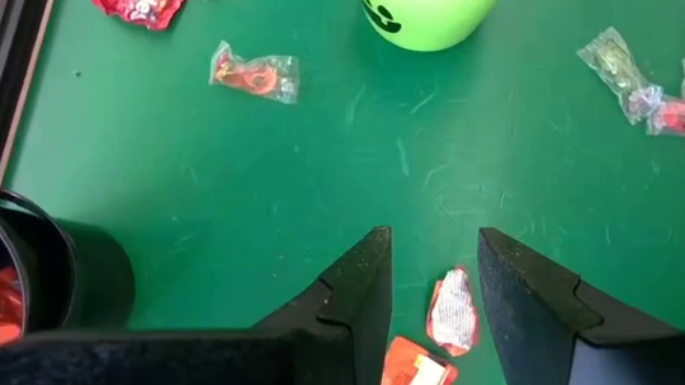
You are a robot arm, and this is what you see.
The green bucket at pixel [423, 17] is located 20.6 centimeters from the end effector's fingertips.
